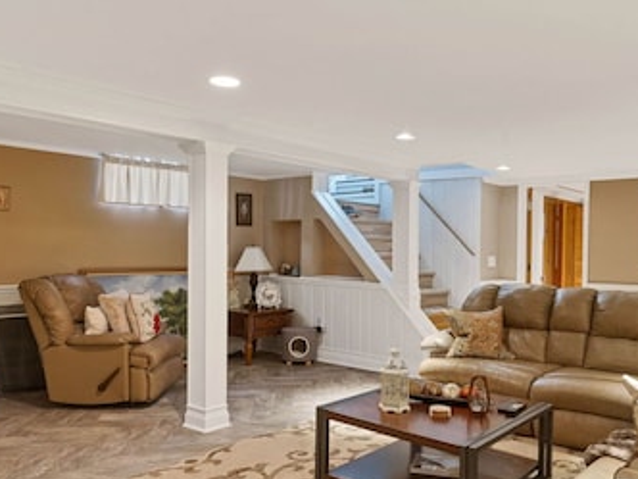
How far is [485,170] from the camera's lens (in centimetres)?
632

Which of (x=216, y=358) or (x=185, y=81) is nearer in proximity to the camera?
(x=185, y=81)

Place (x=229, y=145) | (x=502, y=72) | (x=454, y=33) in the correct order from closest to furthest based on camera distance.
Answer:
(x=454, y=33), (x=502, y=72), (x=229, y=145)

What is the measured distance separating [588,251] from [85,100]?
5.19 meters

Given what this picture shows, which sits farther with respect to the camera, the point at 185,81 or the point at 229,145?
the point at 229,145

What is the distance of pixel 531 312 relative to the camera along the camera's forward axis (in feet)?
14.8

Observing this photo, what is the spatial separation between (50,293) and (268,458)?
2.39 metres

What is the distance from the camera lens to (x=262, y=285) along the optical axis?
6720 millimetres

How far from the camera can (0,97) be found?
123 inches

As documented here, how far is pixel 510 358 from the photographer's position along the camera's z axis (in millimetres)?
4363

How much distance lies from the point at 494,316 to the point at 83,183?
391 centimetres

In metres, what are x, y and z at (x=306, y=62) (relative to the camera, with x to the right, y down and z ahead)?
(-0.05, -0.81, 2.75)

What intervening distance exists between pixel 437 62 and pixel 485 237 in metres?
4.47

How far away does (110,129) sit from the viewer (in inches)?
147

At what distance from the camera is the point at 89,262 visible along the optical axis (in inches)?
227

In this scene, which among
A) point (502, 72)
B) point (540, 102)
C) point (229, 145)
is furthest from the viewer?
point (229, 145)

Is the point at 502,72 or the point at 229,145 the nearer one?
the point at 502,72

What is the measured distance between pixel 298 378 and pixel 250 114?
289 cm

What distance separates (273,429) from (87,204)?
9.65 ft

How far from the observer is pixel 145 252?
20.2 feet

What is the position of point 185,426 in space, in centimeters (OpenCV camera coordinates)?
(-93, 132, 426)

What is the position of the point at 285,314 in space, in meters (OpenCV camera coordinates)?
(-0.35, 0.84, 6.65)

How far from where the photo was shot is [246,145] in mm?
4335
